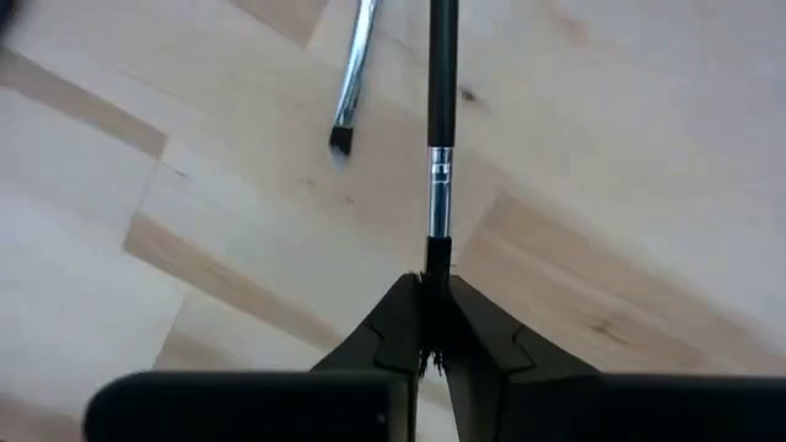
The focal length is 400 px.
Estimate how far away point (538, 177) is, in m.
0.125
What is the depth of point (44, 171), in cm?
12.5
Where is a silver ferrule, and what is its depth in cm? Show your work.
Location: (440, 154)
Endpoints: (440, 147), (440, 237)
Apparent size = 237 - 147 = 90 px
Actual size: about 2.1 cm
Depth = focal length * actual size / apparent size = 400 * 2.1 / 90 = 9.3 cm
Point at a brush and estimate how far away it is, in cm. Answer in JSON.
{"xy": [437, 306], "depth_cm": 9.5}
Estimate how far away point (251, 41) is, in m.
0.115
